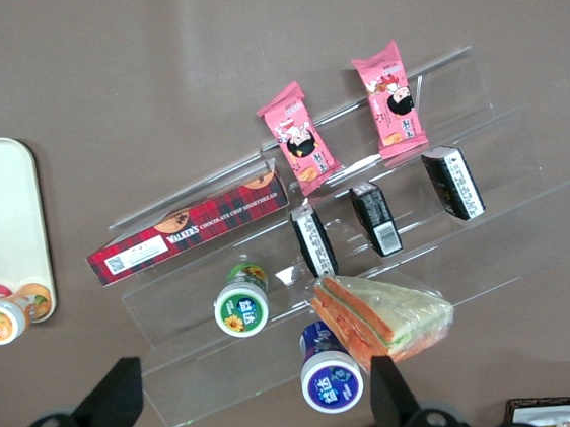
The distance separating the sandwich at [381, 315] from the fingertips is 19 cm.
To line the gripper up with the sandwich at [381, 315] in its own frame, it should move 9 cm right and 4 cm down.
